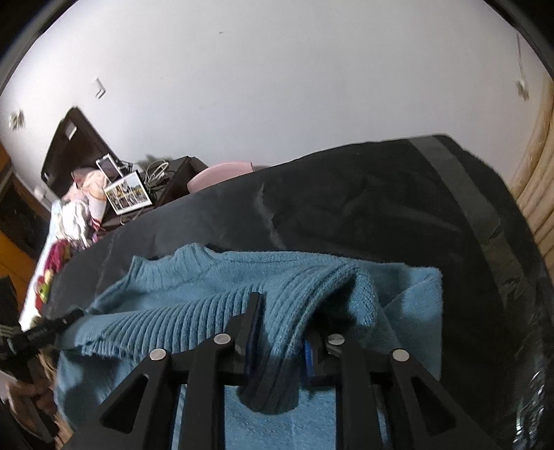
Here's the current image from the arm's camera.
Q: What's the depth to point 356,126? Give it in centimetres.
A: 55.5cm
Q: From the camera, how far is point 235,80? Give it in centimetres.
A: 49.5cm
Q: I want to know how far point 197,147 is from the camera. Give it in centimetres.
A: 75.5cm
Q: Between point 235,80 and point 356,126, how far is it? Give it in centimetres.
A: 39.4cm
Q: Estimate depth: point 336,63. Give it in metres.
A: 0.397m
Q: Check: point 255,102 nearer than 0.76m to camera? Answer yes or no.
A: yes
